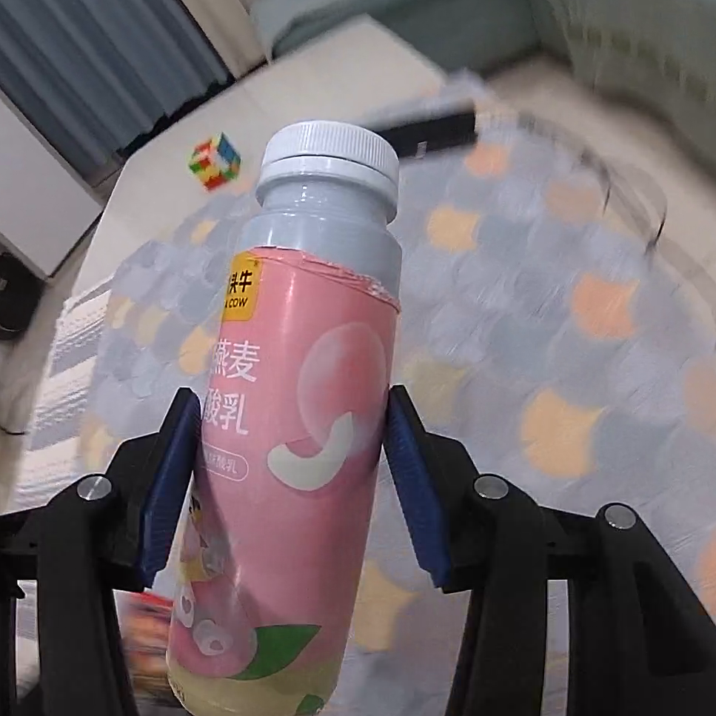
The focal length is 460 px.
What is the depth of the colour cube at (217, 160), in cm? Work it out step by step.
True span: about 6.9 cm
Endpoints: (197, 176), (233, 148)
Span in the image = sqrt((233 - 197)^2 + (176 - 148)^2) = 46 px
Depth = focal length * true span / span in the image = 460 * 6.9 / 46 = 69.0 cm
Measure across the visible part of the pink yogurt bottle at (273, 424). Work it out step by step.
True span: about 4.2 cm
Endpoints: (203, 413), (379, 442)
Span in the image = sqrt((379 - 203)^2 + (442 - 413)^2) = 178 px
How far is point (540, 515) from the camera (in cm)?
6.8
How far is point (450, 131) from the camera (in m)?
0.441
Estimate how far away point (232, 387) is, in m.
0.101
